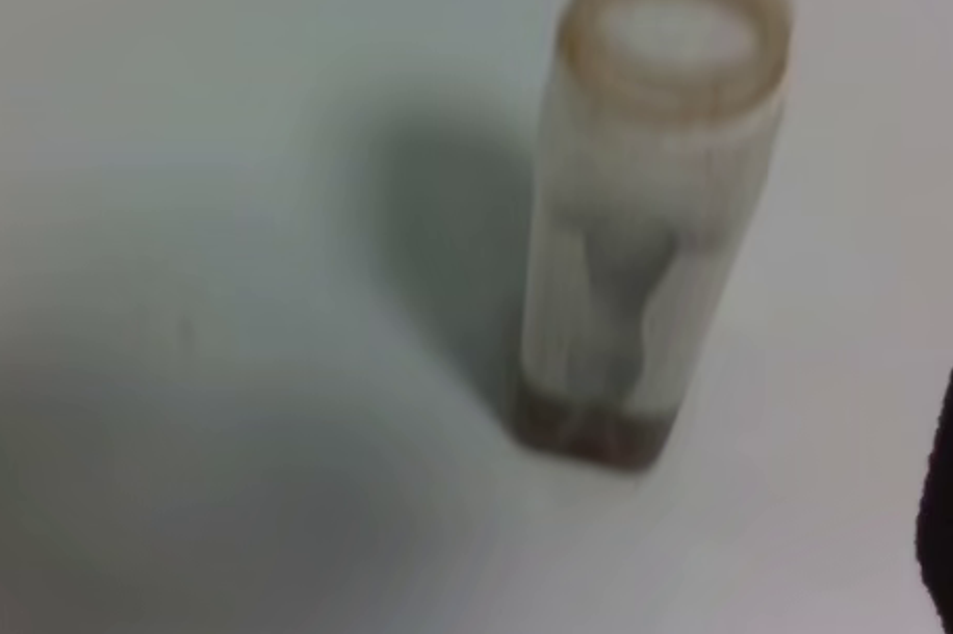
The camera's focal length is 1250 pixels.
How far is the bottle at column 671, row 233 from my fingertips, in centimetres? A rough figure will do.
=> 11 cm
